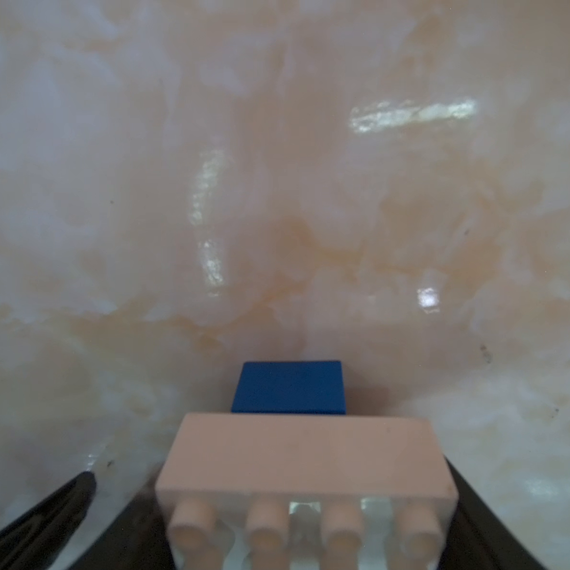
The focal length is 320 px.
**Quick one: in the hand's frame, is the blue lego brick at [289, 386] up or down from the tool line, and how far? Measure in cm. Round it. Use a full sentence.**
The up/down offset of the blue lego brick at [289, 386] from the tool axis, in the tool frame, is 2 cm up.

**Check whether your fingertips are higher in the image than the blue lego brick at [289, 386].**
No.

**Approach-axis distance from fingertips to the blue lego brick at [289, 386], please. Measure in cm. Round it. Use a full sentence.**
The forward offset of the blue lego brick at [289, 386] from the gripper's fingertips along the gripper's pointing direction is 1 cm.

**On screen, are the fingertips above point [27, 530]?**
Yes.

